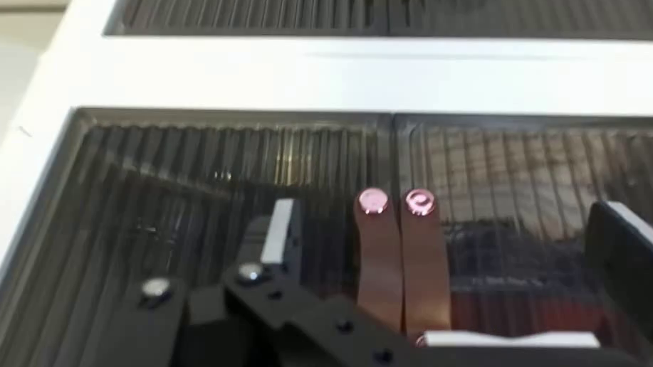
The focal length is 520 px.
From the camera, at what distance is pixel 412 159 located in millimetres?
300

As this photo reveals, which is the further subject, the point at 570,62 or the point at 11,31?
the point at 11,31

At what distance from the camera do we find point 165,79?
1.072 feet

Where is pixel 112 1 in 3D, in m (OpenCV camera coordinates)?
(-0.152, -0.130, 0.371)

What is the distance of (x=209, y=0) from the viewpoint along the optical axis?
37.4cm

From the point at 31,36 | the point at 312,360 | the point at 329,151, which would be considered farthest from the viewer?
the point at 31,36

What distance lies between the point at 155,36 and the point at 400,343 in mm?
318

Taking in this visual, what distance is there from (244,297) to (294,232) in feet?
0.112

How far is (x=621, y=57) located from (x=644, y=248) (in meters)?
0.252

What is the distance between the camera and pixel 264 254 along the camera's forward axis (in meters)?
0.130

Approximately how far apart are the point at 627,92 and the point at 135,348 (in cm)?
32.3

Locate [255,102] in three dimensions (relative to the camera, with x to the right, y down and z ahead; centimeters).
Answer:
(-4.3, -4.9, 31.5)

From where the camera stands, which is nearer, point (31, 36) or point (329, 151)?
point (329, 151)

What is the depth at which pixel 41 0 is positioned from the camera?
35.77 inches

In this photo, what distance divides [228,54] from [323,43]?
63 mm

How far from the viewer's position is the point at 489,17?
358mm

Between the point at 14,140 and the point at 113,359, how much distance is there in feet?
0.906

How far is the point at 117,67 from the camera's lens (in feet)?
1.092

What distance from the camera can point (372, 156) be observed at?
0.301 m

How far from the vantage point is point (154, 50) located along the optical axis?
1.122ft

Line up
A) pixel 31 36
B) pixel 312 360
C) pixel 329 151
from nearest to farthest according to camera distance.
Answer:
pixel 312 360, pixel 329 151, pixel 31 36

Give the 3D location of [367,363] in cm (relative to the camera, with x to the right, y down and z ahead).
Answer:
(0.6, 2.8, 8.3)

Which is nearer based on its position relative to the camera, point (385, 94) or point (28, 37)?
point (385, 94)
